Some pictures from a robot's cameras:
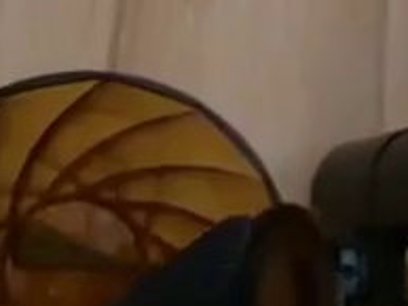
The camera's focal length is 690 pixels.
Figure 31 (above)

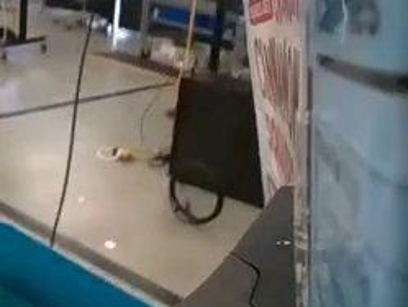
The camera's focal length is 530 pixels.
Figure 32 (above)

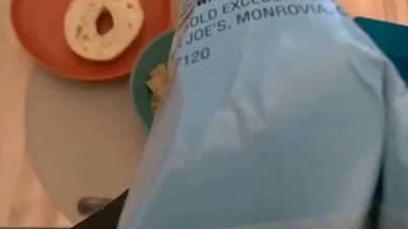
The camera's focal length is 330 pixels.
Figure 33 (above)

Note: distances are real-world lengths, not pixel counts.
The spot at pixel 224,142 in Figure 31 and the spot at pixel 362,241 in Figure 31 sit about 9.0 centimetres from each other.
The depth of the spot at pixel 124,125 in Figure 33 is 41.7 centimetres.
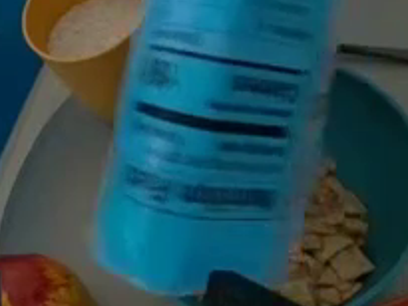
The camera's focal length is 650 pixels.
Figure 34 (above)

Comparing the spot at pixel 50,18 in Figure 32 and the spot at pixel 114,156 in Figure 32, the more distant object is the spot at pixel 50,18 in Figure 32.
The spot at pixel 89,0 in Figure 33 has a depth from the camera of 42.0 centimetres.
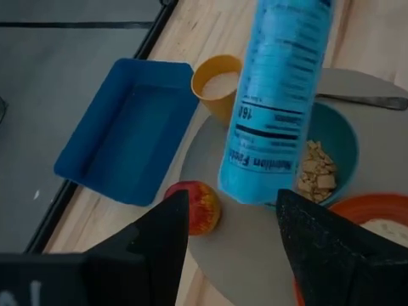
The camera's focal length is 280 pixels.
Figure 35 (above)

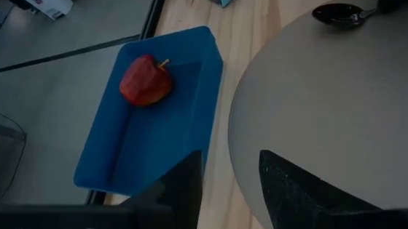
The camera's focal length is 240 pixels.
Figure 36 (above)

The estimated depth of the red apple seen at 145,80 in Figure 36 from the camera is 38.3 centimetres.
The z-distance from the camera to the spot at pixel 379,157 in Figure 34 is 36.2 centimetres.
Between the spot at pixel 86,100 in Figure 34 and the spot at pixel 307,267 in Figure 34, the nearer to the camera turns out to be the spot at pixel 307,267 in Figure 34.
